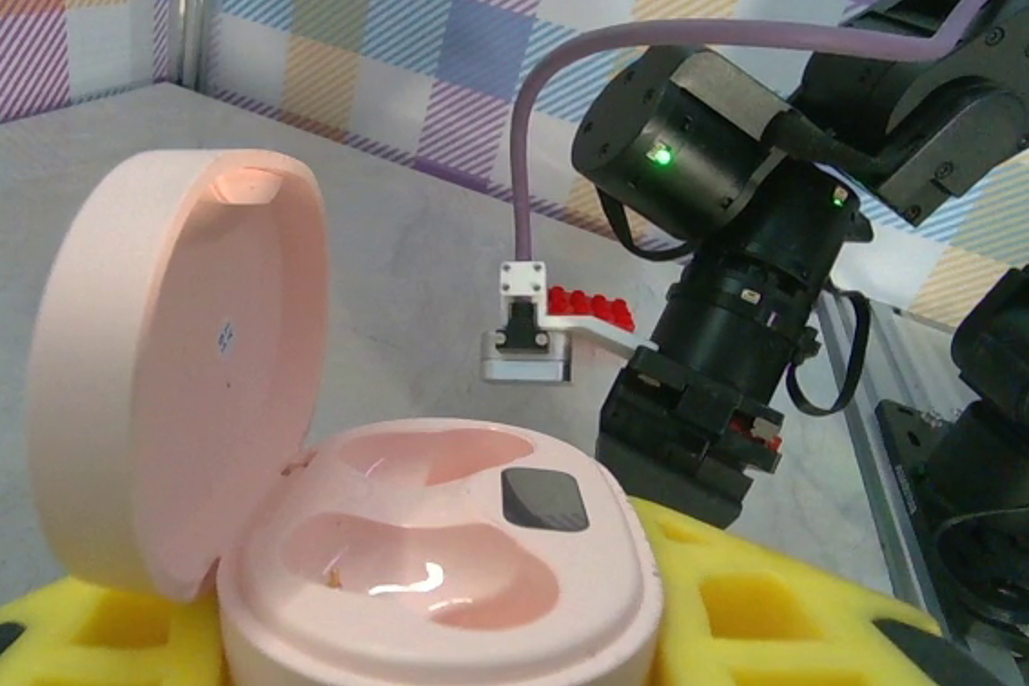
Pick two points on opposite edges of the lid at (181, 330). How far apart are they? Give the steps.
Actual size ≈ 3.5 cm
Edge pixels: (138, 589), (211, 150)
Size in pixels = √((211 - 138)² + (589 - 150)²) = 445 px
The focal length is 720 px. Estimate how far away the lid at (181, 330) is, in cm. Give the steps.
Depth = focal length · actual size / size in pixels = 720 · 3.5 / 445 = 5.7 cm
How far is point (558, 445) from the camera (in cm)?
8.7
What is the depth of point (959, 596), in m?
0.364
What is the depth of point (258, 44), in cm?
81.6
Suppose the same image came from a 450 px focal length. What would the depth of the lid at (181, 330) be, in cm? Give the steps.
Depth = focal length · actual size / size in pixels = 450 · 3.5 / 445 = 3.5 cm
